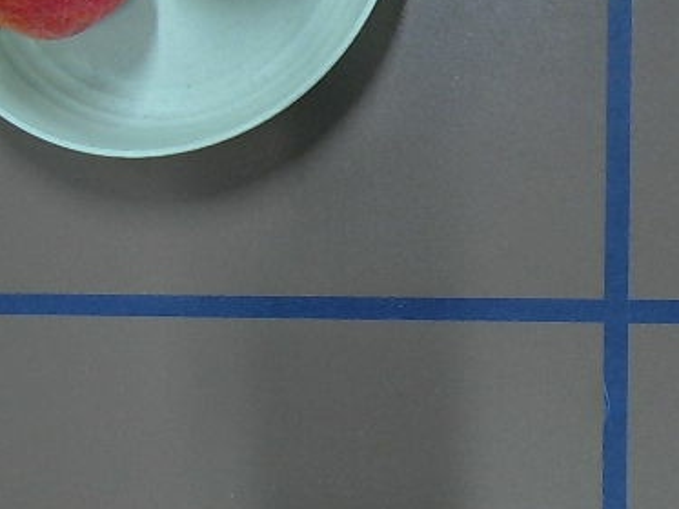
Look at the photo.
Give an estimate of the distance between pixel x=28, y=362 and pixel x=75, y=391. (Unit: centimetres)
Around 2.8 centimetres.
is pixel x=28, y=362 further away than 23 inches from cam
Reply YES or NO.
NO
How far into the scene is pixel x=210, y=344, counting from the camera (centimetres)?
38.9 centimetres or so.
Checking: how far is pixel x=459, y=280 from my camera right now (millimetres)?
It's about 371 millimetres away.
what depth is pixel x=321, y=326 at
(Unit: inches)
Pixel x=321, y=326 sits about 15.0 inches away.
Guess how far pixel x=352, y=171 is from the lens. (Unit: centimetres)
Around 38.4 centimetres.
